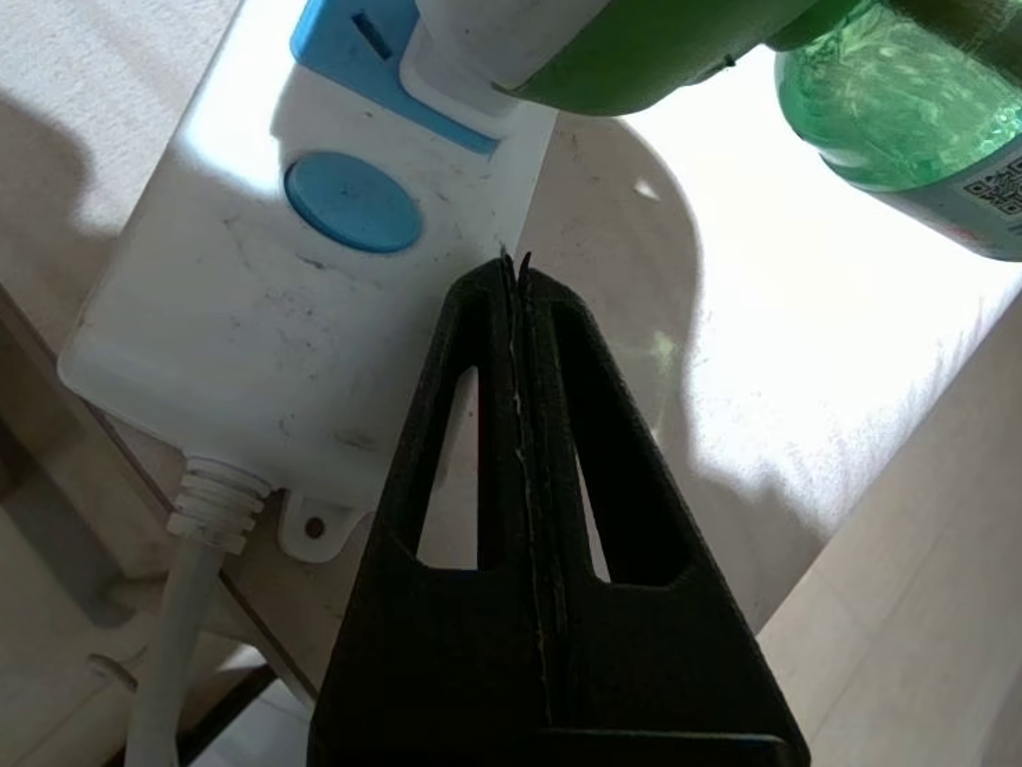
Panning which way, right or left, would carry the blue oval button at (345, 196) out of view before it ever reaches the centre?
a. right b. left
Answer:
a
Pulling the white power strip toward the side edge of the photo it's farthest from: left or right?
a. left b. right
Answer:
b
